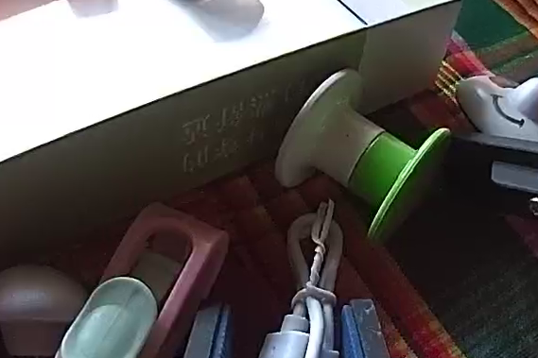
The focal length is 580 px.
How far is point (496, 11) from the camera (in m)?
0.217
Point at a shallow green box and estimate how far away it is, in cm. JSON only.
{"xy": [60, 180], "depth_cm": 12.0}
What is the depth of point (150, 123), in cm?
12.3
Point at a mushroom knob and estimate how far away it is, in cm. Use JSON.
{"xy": [26, 303], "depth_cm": 10.4}
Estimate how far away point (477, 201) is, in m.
0.152
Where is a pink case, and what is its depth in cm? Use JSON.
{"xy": [135, 313], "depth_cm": 10.6}
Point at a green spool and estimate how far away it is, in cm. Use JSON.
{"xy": [362, 161], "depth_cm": 13.4}
